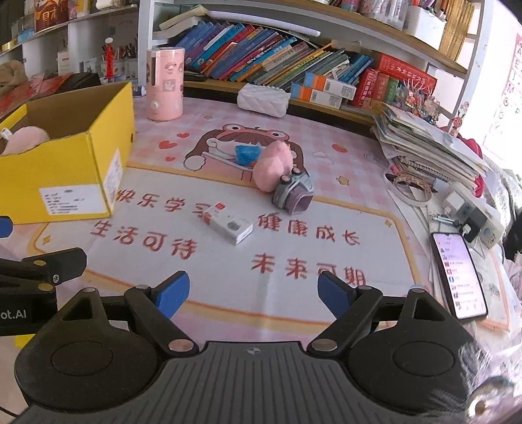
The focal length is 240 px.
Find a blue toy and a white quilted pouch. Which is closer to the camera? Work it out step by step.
Blue toy: at (246, 153), depth ≈ 37.3 cm
White quilted pouch: at (263, 99), depth ≈ 52.6 cm
Compare the depths: 37.3 < 52.6
Closer: blue toy
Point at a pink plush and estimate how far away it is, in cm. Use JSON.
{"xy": [272, 166], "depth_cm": 30.5}
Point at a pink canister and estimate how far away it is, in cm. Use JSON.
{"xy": [165, 85], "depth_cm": 42.1}
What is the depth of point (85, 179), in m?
0.218
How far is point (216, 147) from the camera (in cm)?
41.4
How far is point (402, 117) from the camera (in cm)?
39.8
